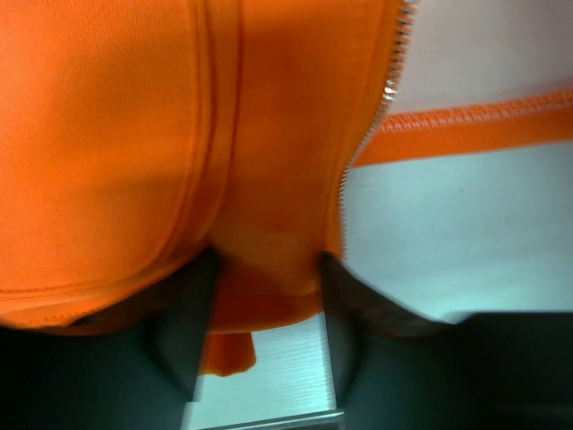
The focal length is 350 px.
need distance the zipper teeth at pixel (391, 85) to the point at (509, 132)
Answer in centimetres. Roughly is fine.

roughly 6 centimetres

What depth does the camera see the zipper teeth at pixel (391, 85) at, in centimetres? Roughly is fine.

roughly 12 centimetres

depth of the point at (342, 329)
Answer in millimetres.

roughly 86 millimetres

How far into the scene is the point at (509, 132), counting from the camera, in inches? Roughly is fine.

roughly 5 inches

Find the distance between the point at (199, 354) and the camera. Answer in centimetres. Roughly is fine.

roughly 12 centimetres

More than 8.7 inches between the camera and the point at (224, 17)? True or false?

false

